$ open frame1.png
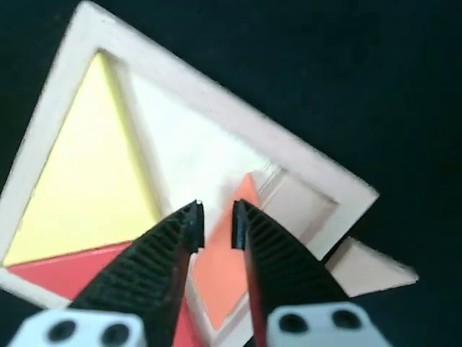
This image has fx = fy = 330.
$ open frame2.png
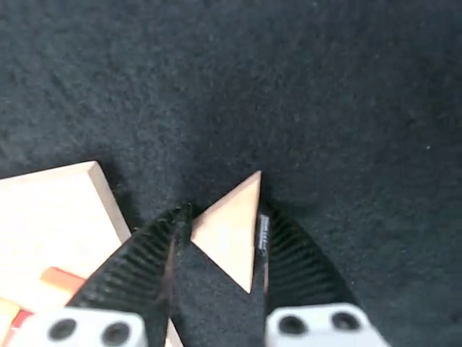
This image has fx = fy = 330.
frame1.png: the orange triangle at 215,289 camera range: 0.145 meters
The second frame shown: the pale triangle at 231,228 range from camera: 0.112 meters
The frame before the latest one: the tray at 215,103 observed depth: 0.111 meters
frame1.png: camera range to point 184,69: 0.108 meters
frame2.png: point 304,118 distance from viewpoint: 0.097 meters
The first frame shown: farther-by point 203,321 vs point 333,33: 0.044 meters
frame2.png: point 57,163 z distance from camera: 0.107 meters
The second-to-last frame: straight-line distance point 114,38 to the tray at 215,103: 0.038 meters
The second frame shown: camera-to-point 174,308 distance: 0.139 meters
